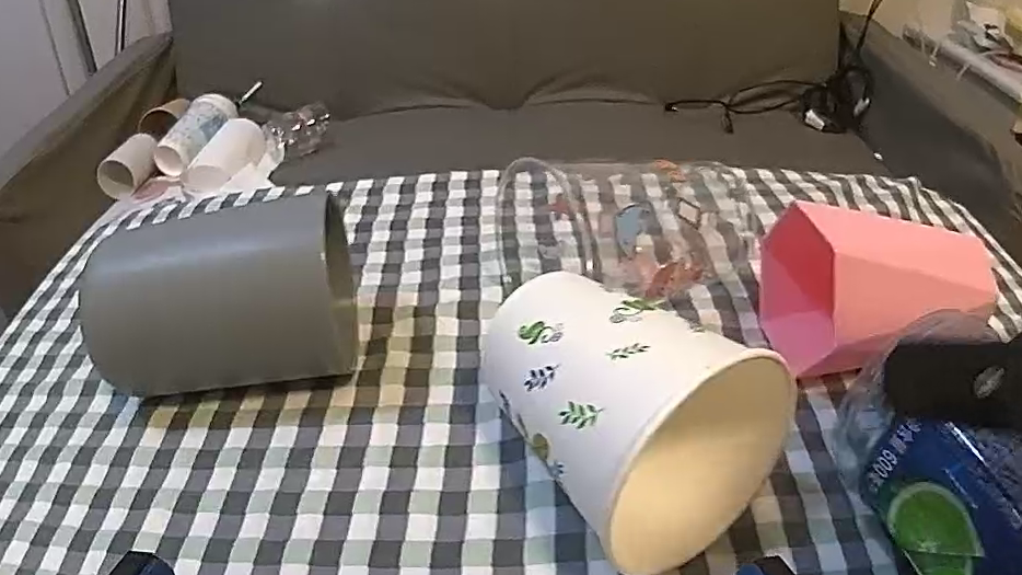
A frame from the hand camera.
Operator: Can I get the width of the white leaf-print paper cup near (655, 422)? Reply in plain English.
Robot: It measures about 0.059 m.
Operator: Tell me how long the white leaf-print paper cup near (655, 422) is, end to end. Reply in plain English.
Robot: 0.096 m, roughly.
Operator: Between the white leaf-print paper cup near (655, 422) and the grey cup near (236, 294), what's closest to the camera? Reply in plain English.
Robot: Closer: the white leaf-print paper cup
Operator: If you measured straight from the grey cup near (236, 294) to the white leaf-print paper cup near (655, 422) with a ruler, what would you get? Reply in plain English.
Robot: ~0.148 m
